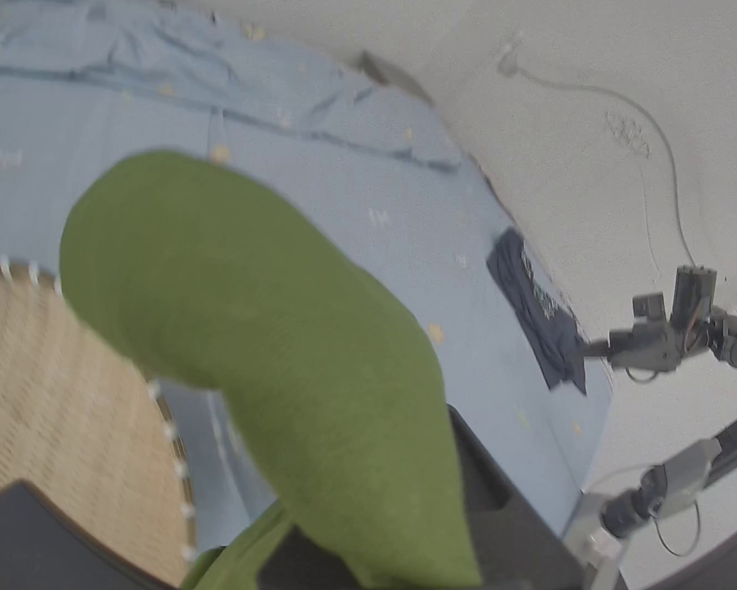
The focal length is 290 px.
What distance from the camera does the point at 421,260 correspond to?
0.549 metres

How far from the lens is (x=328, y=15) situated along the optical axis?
1022 millimetres

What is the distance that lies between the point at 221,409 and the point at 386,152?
68.3cm

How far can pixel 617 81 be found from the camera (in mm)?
608

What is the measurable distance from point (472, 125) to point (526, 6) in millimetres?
687

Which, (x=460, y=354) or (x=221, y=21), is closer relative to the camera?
(x=460, y=354)

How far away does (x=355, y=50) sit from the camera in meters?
1.234

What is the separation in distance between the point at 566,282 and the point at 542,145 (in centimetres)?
55.5

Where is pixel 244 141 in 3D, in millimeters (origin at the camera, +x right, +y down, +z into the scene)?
(-226, -258, 446)

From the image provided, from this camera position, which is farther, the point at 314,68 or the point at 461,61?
the point at 461,61

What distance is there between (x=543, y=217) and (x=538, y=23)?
3.043 ft

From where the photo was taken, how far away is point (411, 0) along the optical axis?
102.4 cm

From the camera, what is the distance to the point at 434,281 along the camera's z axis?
53.8 centimetres

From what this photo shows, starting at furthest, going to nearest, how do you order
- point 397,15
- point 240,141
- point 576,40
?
point 397,15, point 576,40, point 240,141

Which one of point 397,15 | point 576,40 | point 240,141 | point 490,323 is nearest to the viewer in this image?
point 240,141

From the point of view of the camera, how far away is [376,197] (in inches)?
22.73

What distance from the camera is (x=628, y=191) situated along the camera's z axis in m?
0.678

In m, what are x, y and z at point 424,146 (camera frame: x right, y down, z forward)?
(0.160, -0.440, 0.773)

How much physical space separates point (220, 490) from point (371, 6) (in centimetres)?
180.0

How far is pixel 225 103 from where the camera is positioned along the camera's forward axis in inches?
17.45

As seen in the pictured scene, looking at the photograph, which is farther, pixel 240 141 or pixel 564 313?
pixel 564 313

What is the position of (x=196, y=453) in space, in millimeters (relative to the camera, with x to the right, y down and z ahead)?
(-153, 141, 226)

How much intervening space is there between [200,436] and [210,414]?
2.2 cm
